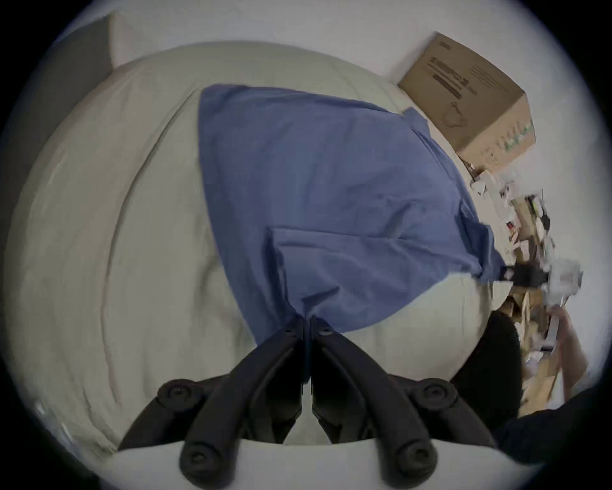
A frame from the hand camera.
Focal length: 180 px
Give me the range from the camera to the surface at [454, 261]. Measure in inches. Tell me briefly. 8.5 inches from the camera.
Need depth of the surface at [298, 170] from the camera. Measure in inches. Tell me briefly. Depth: 7.4 inches.
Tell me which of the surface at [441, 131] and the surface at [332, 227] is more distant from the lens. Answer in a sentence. I'd go with the surface at [441, 131].
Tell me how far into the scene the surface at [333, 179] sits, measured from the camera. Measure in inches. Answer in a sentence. Its depth is about 7.9 inches.
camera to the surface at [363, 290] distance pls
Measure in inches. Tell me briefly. Roughly 6.7 inches from the viewpoint.
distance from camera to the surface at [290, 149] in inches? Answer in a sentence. I'd say 7.6 inches.
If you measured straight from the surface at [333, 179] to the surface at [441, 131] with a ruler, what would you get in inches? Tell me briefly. Best guess: 32.7 inches.
